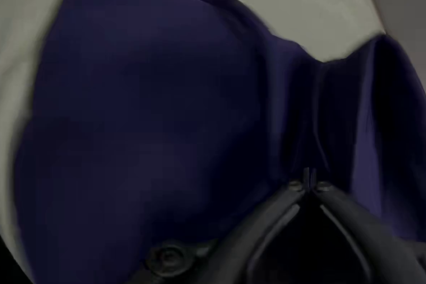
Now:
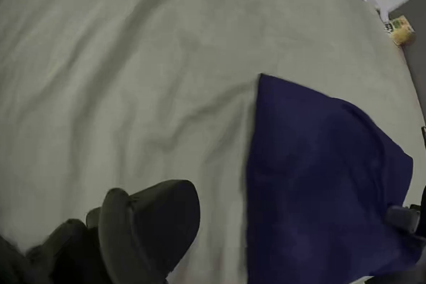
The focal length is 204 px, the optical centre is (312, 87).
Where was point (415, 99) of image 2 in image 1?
[379, 29]
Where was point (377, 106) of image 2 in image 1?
[318, 27]
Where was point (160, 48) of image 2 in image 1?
out of view
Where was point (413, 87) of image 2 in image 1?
[376, 15]
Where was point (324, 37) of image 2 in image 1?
out of view
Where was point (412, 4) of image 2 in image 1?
out of view
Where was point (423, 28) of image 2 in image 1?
out of view
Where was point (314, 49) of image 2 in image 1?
out of view
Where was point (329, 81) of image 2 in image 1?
out of view
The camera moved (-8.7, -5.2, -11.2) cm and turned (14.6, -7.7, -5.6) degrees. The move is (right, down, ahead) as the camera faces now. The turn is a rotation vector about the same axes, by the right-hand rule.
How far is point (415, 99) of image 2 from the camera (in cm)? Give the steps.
Same point in image 1: (379, 29)
Lens distortion: too large to triangulate
Depth ~ 73.4 cm
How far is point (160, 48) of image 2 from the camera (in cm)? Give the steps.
Same point in image 1: out of view, so can't triangulate
Depth ~ 15.6 cm
